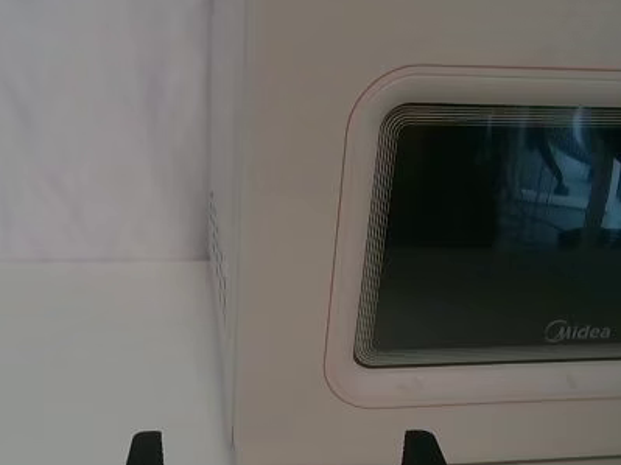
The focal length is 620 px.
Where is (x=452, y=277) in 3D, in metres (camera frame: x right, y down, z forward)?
(0.063, 0.020, 0.284)

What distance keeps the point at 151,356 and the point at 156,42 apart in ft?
0.825

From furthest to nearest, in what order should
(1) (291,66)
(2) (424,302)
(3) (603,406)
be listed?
(3) (603,406)
(2) (424,302)
(1) (291,66)

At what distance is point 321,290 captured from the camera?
0.875ft

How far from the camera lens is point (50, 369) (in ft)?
1.253

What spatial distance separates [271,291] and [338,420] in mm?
79

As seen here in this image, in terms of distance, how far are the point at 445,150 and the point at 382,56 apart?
49 mm

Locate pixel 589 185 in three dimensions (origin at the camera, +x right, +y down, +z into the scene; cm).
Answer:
(12.0, -2.0, 27.9)

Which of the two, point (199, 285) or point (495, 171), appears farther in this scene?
point (199, 285)

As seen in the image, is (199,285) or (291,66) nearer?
(291,66)

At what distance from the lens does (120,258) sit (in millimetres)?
551

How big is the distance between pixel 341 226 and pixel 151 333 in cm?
23.0

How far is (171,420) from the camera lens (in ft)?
1.129

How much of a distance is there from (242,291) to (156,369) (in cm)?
16.3

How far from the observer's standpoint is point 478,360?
304 mm

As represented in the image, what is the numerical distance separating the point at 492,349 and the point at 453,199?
8.2 centimetres

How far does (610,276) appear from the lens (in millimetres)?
301

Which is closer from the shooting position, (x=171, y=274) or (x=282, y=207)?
(x=282, y=207)

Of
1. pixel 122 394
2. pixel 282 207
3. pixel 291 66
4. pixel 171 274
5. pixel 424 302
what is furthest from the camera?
pixel 171 274

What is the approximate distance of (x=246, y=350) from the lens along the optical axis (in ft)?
0.891

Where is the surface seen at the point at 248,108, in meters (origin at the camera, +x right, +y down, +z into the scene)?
(-0.024, -0.047, 0.232)

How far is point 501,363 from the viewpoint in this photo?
307 mm

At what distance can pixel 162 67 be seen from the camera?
0.497 meters
